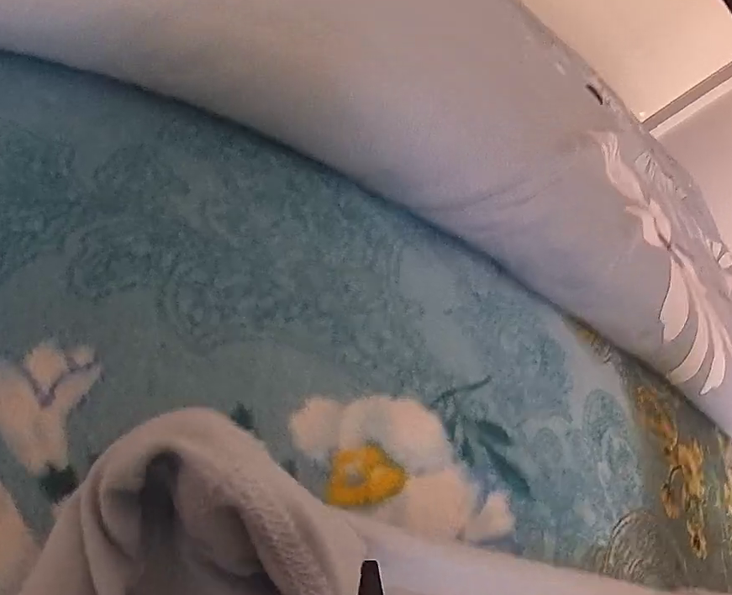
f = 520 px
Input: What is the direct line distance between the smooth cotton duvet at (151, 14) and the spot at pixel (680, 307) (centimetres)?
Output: 34.6
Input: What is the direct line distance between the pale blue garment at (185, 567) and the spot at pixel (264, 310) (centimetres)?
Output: 8.6
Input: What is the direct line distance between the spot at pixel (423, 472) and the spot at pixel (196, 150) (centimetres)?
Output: 14.8
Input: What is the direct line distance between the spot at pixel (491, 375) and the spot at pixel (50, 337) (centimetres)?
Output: 17.2
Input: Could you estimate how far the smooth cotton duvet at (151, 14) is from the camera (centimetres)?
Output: 16.8
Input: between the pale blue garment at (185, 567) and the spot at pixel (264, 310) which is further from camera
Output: spot at pixel (264, 310)
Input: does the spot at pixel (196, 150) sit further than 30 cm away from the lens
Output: no
